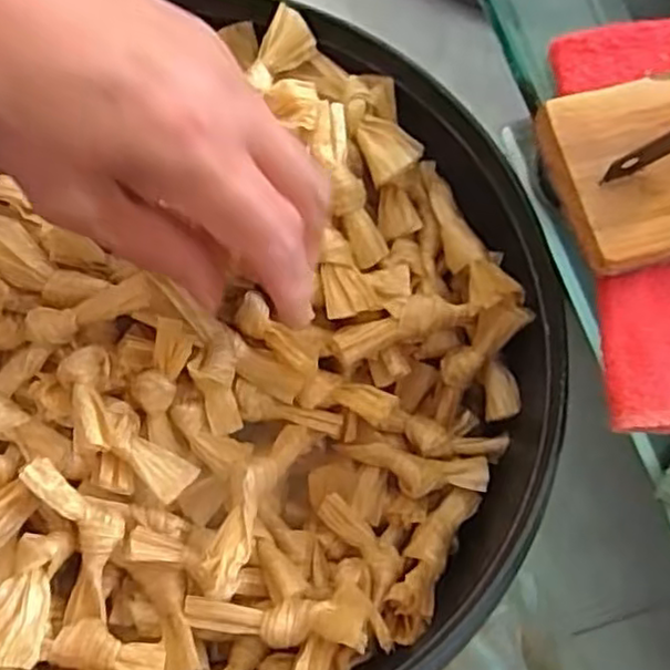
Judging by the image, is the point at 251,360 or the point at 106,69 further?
the point at 251,360

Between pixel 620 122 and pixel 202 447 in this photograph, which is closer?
pixel 620 122

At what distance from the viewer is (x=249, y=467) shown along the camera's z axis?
0.955 ft

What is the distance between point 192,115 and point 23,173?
54 millimetres

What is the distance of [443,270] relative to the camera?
1.135ft

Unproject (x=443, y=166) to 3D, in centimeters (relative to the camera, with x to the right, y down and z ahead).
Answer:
(4.9, -7.5, 35.1)

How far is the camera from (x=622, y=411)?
0.241 metres

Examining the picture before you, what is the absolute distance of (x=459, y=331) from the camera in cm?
34.0

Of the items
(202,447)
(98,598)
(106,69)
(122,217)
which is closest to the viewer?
(106,69)

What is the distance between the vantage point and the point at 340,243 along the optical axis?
1.055ft

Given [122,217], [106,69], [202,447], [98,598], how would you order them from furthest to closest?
[202,447], [98,598], [122,217], [106,69]

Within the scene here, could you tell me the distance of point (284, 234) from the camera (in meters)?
0.241

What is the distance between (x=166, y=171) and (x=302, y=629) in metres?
0.171

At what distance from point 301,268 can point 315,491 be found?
0.119 metres

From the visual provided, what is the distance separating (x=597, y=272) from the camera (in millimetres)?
248

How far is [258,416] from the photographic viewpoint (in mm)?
317

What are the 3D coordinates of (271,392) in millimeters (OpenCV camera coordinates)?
(-28, 27, 320)

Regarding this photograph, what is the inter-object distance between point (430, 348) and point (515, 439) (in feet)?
0.188

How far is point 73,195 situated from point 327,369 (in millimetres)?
140

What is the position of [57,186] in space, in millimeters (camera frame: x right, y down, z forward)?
(-83, -43, 226)

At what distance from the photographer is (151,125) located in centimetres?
21.3

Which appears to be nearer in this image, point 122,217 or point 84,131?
point 84,131

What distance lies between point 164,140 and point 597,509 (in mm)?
569
